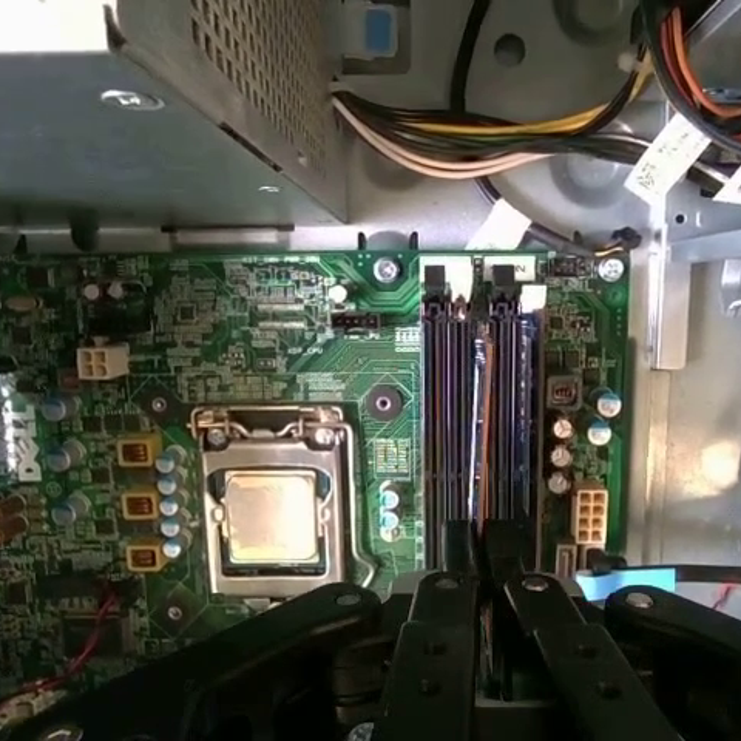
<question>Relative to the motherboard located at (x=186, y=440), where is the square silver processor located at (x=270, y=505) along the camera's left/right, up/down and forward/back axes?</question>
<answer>right 1.1 inches, down 0.8 inches, back 0.0 inches</answer>
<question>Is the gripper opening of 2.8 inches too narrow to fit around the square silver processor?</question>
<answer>no</answer>
